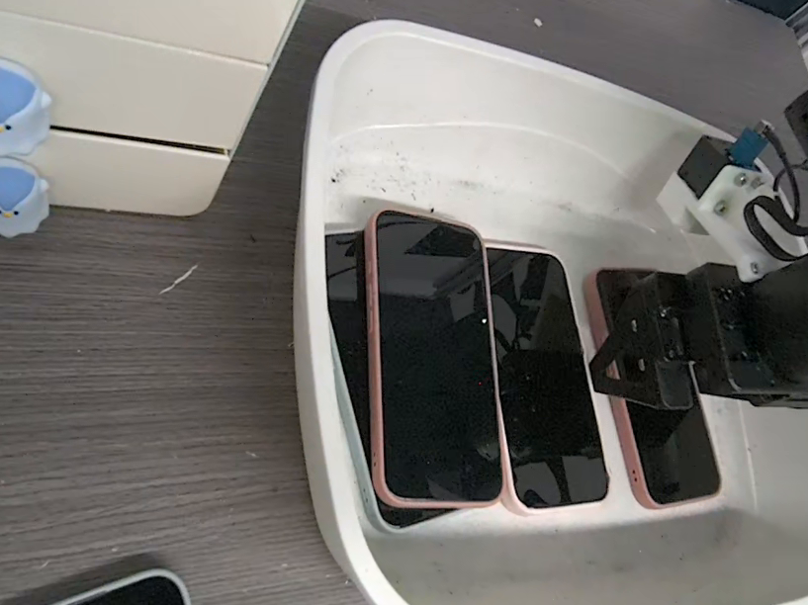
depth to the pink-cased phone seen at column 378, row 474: 31.5 centimeters
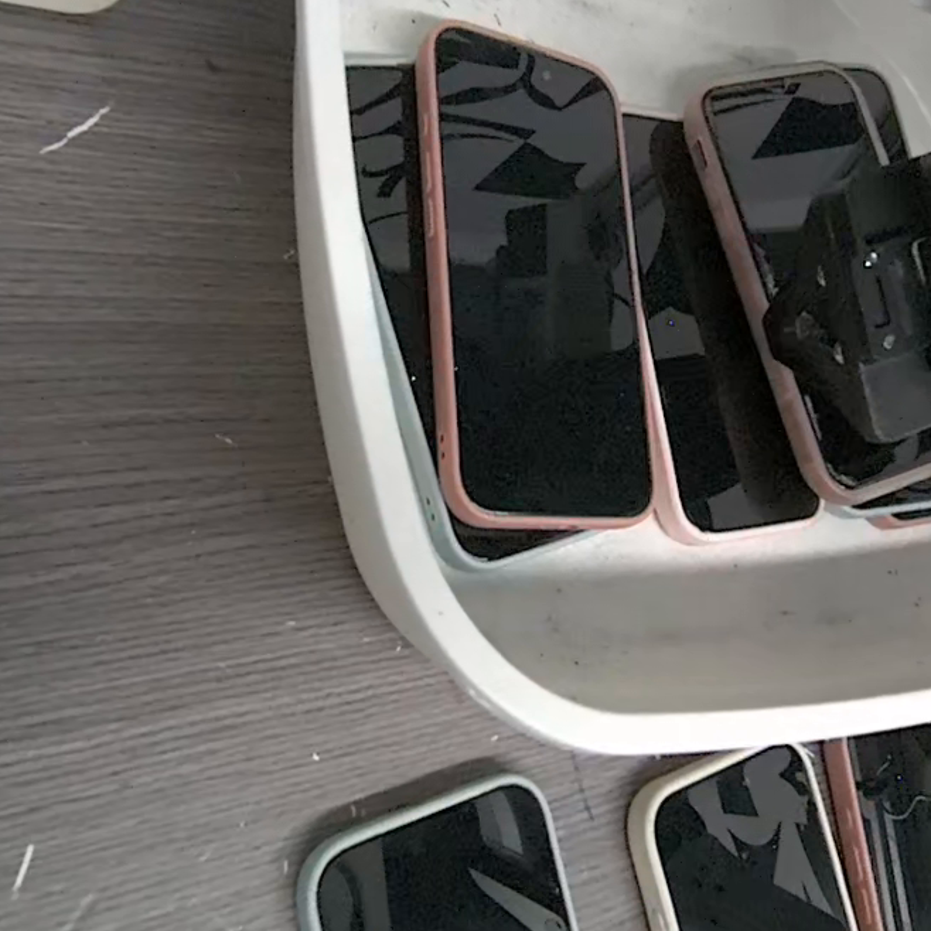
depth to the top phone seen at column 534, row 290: 29.2 centimeters
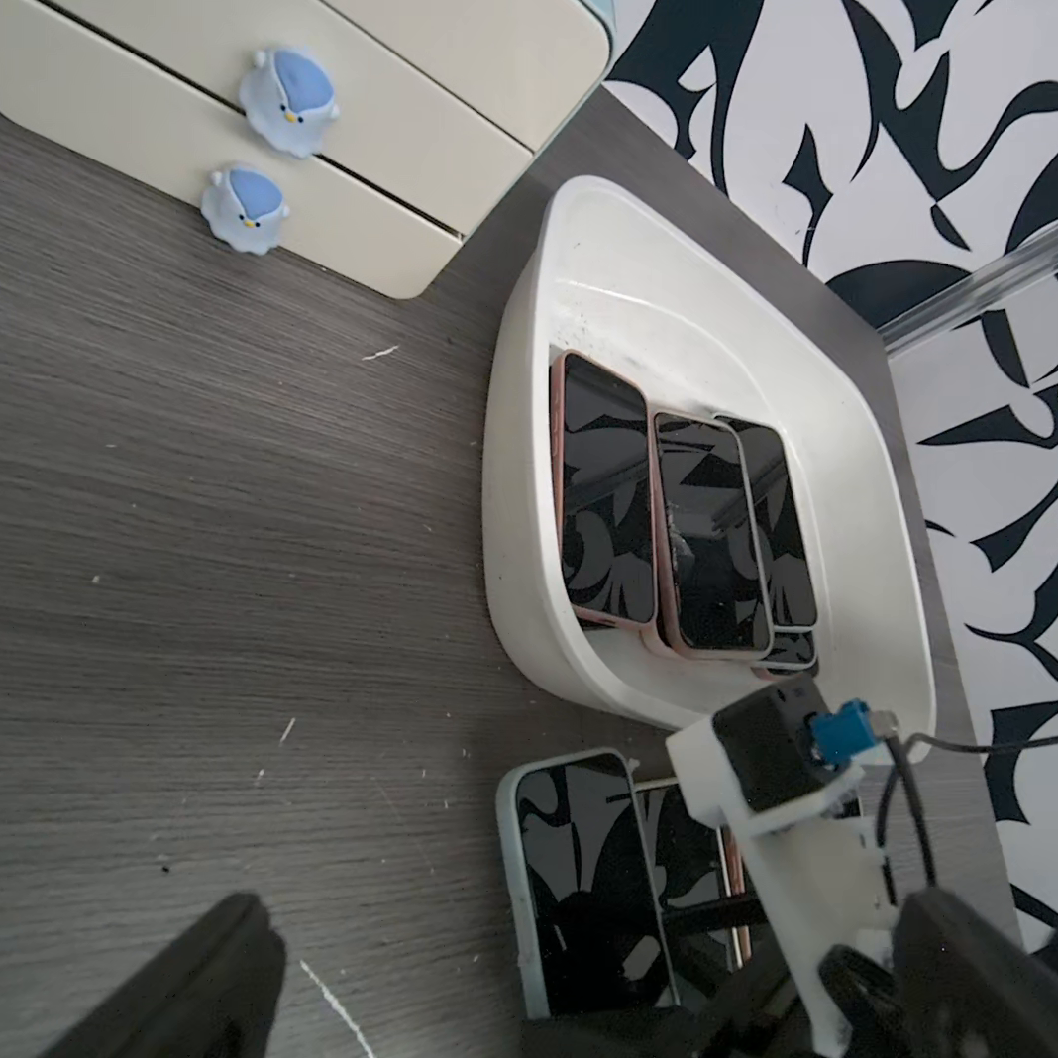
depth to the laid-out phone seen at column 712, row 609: 40.6 centimeters
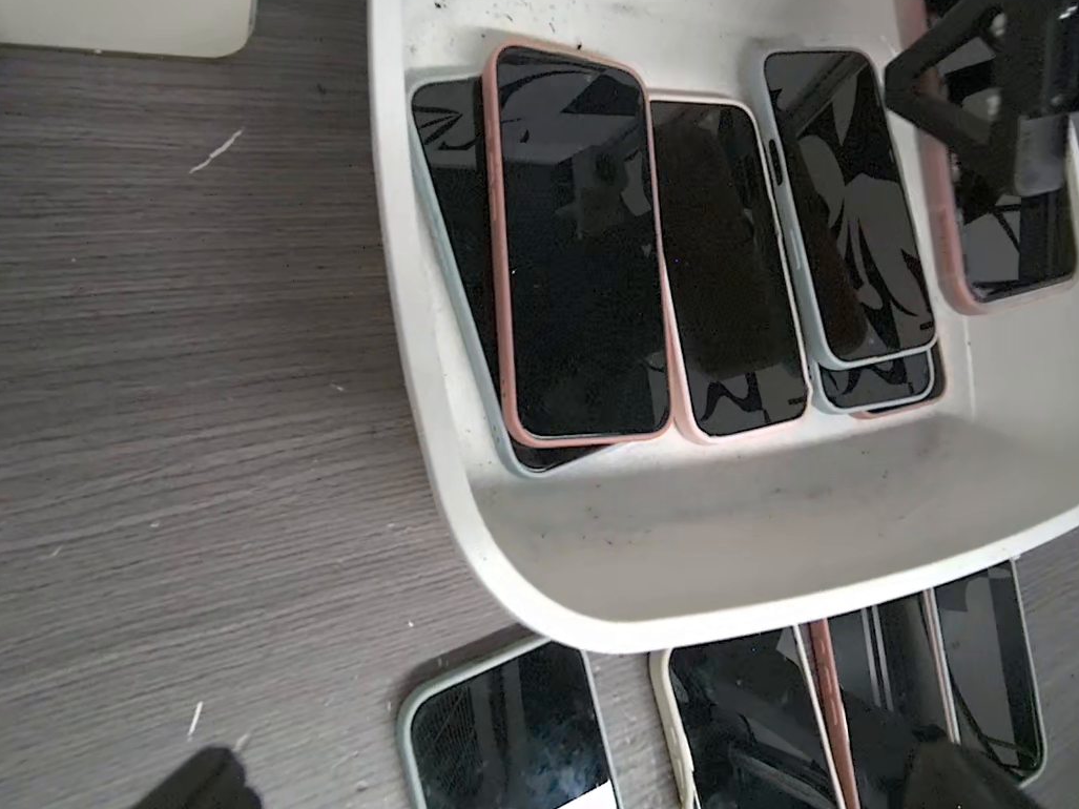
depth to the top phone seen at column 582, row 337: 27.6 centimeters
